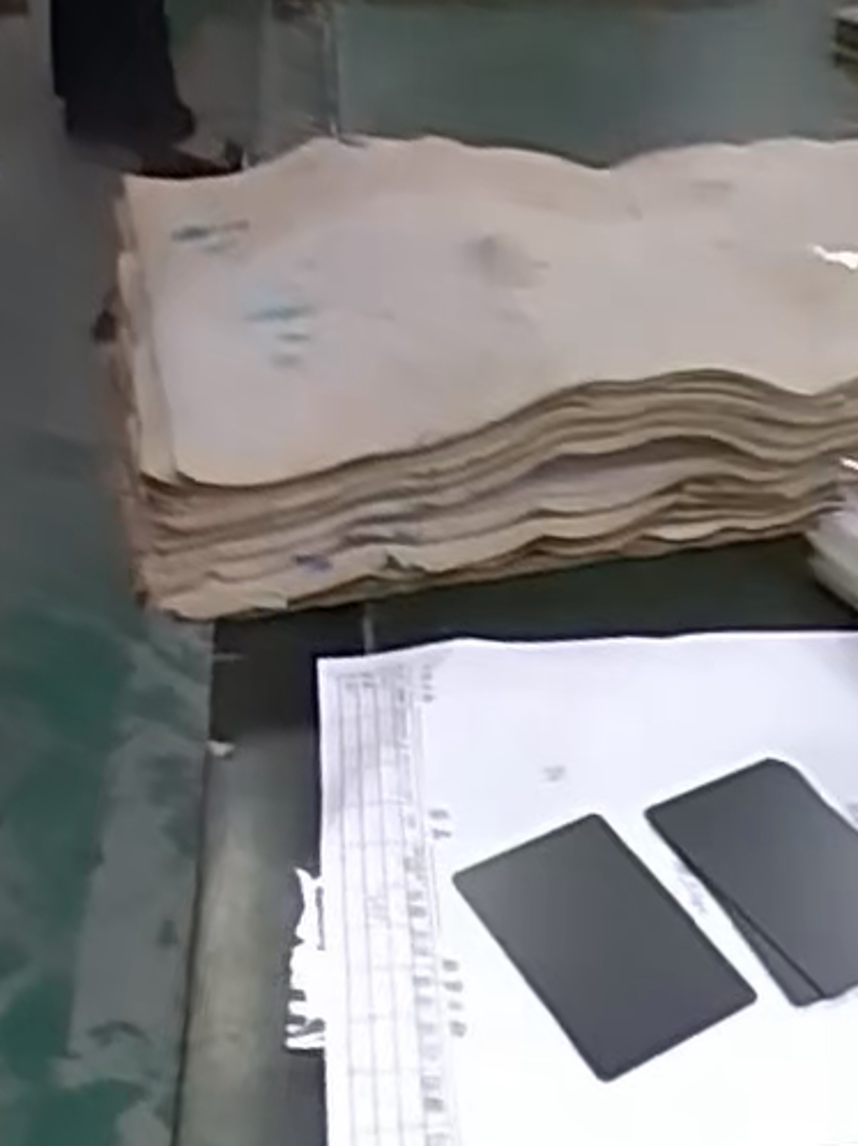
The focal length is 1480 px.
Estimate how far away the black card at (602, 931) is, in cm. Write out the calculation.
Endpoints: (529, 840), (682, 1043)
Physical size ≈ 7.3 cm
Size in the image = √((682 − 529)² + (1043 − 840)²) = 254 px
Depth = focal length × physical size / size in the image = 1480 × 7.3 / 254 = 42.5 cm
